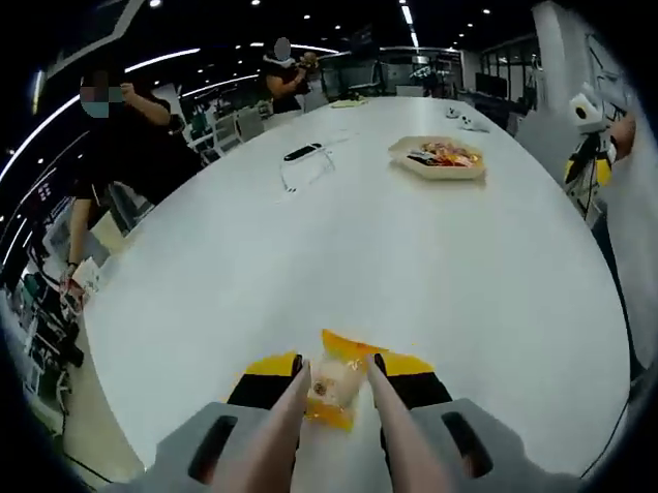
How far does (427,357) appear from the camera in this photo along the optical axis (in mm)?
146

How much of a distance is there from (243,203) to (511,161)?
0.638 meters

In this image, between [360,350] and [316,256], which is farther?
[316,256]

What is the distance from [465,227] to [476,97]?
341.1 cm

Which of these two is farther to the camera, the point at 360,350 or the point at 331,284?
the point at 331,284

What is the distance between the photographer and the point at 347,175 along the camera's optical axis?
0.403m

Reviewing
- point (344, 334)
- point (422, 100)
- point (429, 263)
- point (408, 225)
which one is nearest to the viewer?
point (344, 334)

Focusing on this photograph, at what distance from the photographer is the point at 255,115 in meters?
3.910

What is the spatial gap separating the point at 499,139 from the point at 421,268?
0.691m

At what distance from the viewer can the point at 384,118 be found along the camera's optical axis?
31.07 inches

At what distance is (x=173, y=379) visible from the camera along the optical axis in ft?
0.521

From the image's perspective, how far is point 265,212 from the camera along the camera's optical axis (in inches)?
14.15

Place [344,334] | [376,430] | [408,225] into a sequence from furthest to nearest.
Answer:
[408,225] > [344,334] > [376,430]

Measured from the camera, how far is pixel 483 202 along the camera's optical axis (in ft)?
0.900

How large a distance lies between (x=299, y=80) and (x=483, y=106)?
2417 mm

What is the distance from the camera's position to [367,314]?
18.9cm

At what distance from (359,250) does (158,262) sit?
0.373 metres

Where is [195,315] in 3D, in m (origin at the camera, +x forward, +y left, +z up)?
(0.221, 0.164, -0.083)

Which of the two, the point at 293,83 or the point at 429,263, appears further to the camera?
the point at 293,83

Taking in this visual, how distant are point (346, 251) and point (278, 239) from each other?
9.9 centimetres

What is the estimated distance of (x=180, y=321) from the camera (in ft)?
0.711

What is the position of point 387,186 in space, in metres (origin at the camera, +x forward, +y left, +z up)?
(0.346, -0.097, 0.100)

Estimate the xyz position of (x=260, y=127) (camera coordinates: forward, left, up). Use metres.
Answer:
(4.053, 1.487, 2.559)
